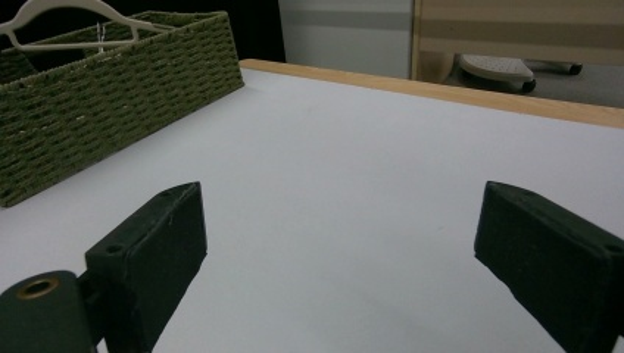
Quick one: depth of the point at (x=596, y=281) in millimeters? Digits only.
62

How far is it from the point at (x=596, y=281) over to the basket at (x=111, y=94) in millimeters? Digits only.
483

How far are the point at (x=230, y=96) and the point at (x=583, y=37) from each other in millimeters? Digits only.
1247

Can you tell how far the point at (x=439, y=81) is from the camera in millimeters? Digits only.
1783

